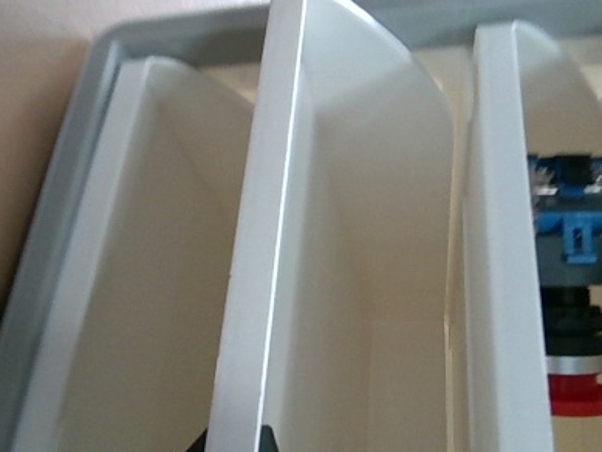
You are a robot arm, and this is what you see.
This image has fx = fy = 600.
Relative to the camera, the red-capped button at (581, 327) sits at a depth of 177 millimeters.
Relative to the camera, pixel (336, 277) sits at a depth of 262 millimeters.
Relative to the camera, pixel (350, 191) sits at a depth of 264 millimeters.
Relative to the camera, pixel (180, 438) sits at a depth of 237 millimeters.
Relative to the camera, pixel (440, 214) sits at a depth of 276 millimeters.
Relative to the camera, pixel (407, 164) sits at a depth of 252 millimeters.
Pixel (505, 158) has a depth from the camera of 177 millimeters.
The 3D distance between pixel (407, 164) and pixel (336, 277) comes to 57 millimeters.
